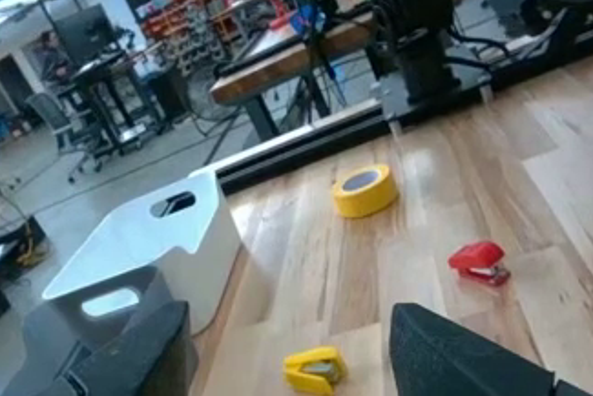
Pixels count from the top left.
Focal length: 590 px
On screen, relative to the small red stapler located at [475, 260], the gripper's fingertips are lower.
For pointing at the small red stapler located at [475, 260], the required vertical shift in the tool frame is down.
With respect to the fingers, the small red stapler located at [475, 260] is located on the right.
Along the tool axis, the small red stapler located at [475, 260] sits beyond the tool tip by 10.9 in.
